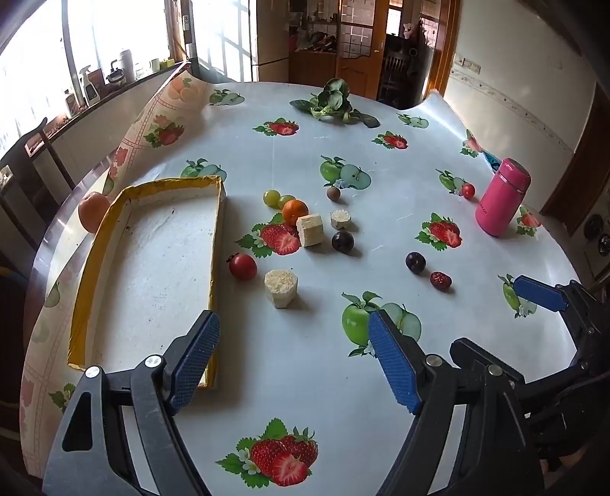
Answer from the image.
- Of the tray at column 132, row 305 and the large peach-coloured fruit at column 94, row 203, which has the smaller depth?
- the tray
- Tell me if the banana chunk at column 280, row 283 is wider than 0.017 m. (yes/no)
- yes
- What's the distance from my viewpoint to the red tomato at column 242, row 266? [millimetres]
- 260 mm
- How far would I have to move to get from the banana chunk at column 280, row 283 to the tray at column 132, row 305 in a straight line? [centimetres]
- 19.7 cm
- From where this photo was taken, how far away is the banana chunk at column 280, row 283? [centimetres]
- 23.7 cm
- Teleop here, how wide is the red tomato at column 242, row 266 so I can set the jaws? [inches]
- 1.2 in
